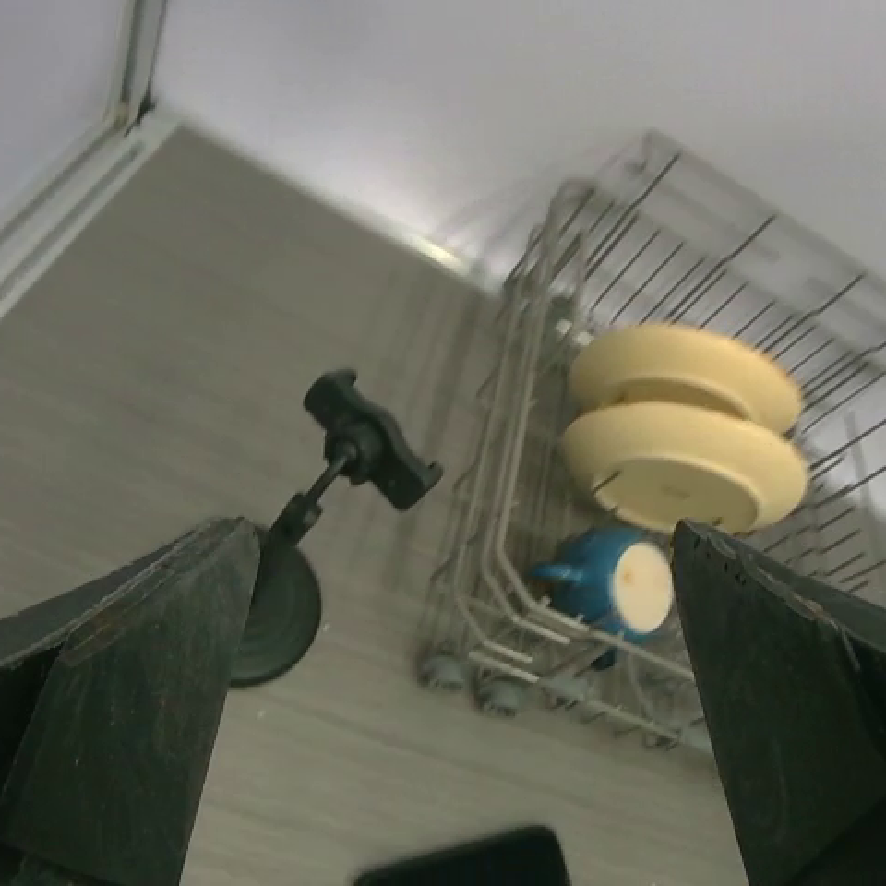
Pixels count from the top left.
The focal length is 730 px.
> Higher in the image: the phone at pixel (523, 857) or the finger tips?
The finger tips.
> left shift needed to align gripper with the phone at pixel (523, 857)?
No.
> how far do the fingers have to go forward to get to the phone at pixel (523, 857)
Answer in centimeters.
Approximately 1.5 cm.
